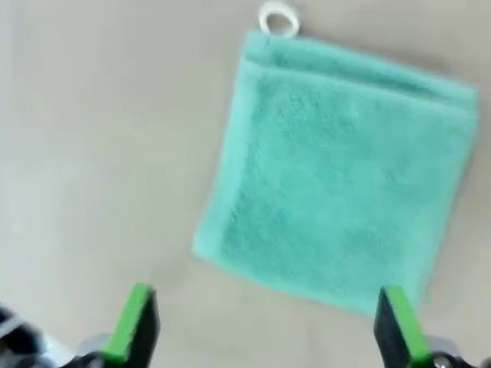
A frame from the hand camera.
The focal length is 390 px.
Which direction should the green strip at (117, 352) be pushed, toward the camera or away from the camera, so it ends up the same distance from the lens as the small white loop tag at (272, 9)? Answer: away from the camera
Relative to the green strip, does the small white loop tag at (272, 9) belong to the foreground or the background of the shot? Answer: the background
Say the green strip is blown leftward. Does it drift toward the edge or the middle of the image? Answer: the edge
To wedge a folded napkin into the gap between the small white loop tag at (272, 9) and the green strip, which side of the green strip should it go against, from the camera's view: left or right? Answer: right
With pixel x increasing to the right, is the green towel at (347, 148)'s x-coordinate minus the image centre's x negative or positive? Answer: positive
For a product photo, which of the green towel at (347, 148) or the small white loop tag at (272, 9) would need the bigger light tent? Answer: the green towel
